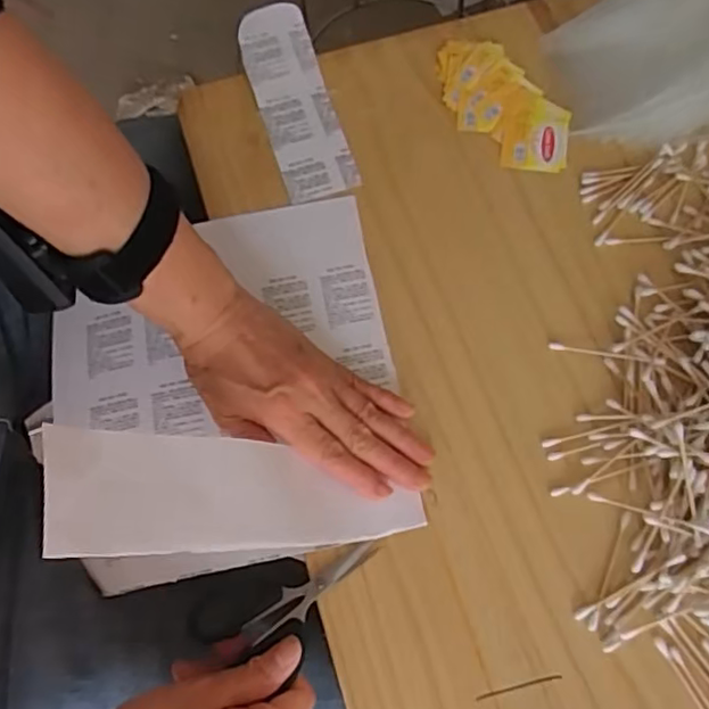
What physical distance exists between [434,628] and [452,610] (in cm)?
1.5

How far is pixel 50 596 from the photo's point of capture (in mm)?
397

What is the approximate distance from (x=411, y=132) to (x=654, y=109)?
0.172 m

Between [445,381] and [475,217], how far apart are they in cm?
12.4

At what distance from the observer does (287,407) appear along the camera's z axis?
387mm

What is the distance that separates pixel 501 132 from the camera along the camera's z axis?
0.487 meters

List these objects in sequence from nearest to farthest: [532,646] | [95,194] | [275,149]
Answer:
1. [95,194]
2. [532,646]
3. [275,149]

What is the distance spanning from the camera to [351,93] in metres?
0.511

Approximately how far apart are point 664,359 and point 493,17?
293 mm

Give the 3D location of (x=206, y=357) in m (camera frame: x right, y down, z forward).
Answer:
(-0.086, 0.002, 0.397)

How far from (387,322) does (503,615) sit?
0.651 ft

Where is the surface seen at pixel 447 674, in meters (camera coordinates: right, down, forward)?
(0.053, 0.180, 0.374)

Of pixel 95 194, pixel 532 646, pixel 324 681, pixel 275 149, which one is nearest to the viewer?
pixel 95 194

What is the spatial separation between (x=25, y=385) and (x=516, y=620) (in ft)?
1.190

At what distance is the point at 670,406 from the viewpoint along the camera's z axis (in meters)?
0.406

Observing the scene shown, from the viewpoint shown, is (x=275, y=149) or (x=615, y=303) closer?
(x=615, y=303)

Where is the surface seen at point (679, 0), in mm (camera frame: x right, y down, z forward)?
(238, -259, 486)

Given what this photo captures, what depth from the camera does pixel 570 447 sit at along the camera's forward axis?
0.408 meters

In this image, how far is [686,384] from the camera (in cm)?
41.4

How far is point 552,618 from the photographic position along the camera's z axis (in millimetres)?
377

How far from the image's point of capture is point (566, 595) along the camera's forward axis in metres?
0.380

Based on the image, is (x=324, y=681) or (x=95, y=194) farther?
(x=324, y=681)

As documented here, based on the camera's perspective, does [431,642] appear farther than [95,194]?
Yes
